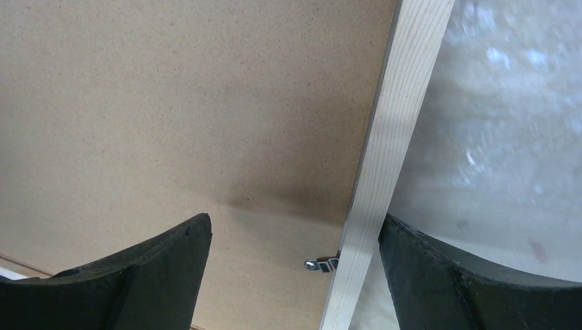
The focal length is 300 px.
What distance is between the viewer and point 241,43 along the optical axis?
0.419 feet

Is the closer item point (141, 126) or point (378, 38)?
point (378, 38)

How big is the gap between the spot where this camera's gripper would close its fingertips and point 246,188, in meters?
0.034

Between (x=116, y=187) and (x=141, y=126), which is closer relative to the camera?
(x=141, y=126)

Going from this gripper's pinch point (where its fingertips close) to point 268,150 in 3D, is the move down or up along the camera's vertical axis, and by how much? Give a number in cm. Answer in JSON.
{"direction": "up", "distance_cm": 3.6}

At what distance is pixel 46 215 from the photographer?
0.232 meters

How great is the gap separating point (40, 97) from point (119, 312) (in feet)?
0.570

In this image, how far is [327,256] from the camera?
6.56 inches

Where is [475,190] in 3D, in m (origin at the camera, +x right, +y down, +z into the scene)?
(0.079, 0.009, 0.130)

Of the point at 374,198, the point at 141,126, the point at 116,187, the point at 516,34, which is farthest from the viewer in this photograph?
the point at 116,187

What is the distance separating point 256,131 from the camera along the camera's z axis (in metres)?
0.147

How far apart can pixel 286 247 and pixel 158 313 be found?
0.091 metres

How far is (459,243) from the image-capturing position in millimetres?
143

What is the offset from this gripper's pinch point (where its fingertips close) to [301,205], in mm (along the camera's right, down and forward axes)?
(5, -7, 11)

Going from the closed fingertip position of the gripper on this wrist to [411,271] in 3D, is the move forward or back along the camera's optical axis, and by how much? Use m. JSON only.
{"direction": "back", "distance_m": 0.044}

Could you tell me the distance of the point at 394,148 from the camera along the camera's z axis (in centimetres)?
11.9

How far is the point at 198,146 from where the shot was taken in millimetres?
159

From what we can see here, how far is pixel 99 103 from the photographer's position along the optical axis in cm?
16.5

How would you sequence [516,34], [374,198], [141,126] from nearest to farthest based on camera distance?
[516,34]
[374,198]
[141,126]

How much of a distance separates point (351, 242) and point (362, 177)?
35mm

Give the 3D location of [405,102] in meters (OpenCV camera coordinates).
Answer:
(0.041, -0.025, 0.111)

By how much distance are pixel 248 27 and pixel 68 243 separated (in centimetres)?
23.4

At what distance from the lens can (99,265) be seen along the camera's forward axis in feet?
0.268

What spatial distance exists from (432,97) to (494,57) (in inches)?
0.94

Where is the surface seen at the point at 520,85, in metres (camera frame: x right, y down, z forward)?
(0.082, -0.031, 0.108)

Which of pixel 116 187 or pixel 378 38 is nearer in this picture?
pixel 378 38

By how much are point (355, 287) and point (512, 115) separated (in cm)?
10.6
